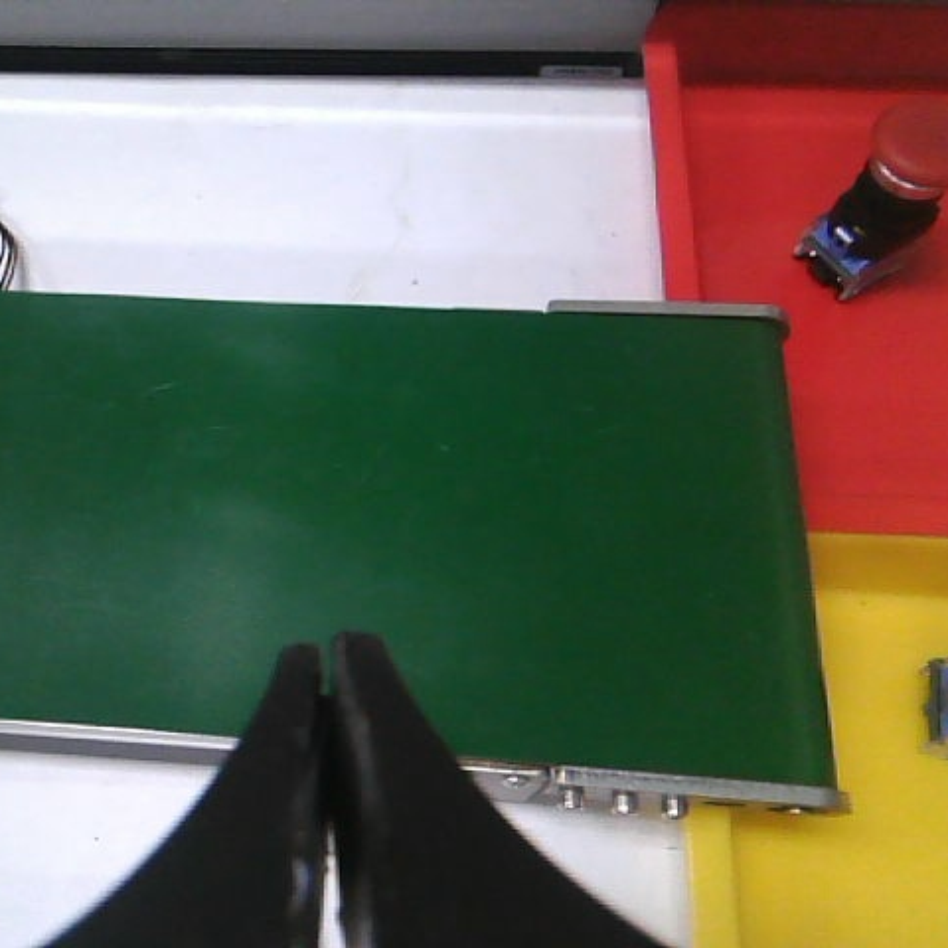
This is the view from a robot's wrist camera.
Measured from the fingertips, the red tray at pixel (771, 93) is 428 millimetres away.
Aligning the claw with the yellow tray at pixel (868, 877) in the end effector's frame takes 169 millimetres to the right and 163 millimetres down.
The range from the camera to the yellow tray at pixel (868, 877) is 308 millimetres.
